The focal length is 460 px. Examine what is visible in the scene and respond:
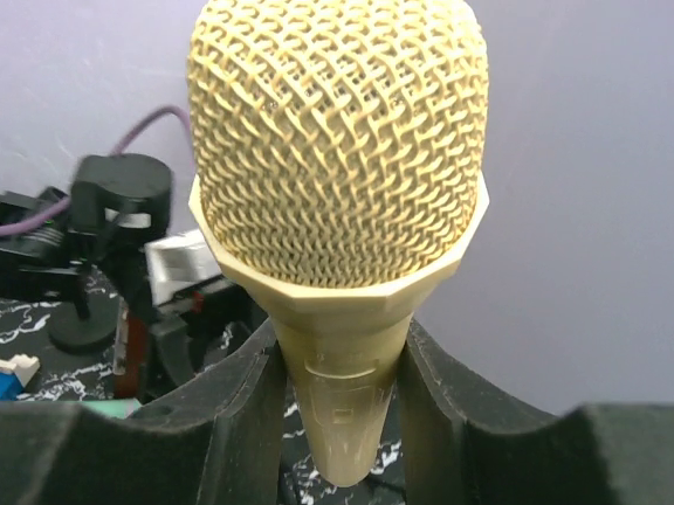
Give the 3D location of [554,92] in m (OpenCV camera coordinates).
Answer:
(0.257, -0.189, 0.538)

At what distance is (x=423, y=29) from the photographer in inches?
2.50

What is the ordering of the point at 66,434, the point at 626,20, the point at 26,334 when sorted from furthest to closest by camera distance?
1. the point at 26,334
2. the point at 626,20
3. the point at 66,434

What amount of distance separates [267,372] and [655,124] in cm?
51.3

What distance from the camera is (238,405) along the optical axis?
77 millimetres

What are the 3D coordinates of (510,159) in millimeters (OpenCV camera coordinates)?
(232, -124, 608)

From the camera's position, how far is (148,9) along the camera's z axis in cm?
66.6

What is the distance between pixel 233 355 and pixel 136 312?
0.300 metres

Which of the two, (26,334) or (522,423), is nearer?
(522,423)

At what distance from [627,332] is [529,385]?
181mm

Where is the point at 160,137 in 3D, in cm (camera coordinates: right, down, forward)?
(-30.1, -19.7, 79.6)

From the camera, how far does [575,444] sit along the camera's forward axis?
0.037m

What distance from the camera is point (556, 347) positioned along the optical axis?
0.600 meters

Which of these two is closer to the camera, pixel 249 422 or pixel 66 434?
pixel 66 434

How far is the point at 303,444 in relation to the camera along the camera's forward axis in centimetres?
66.2

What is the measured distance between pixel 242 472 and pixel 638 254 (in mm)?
539

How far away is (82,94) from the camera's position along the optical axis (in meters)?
0.696

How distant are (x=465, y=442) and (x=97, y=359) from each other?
0.765m

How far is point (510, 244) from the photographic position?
0.634 metres

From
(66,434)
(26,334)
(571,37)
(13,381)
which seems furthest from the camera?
(26,334)

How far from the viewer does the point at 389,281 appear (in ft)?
0.270

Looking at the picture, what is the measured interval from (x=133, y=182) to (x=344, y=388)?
282 mm

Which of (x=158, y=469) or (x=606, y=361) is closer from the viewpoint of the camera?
(x=158, y=469)
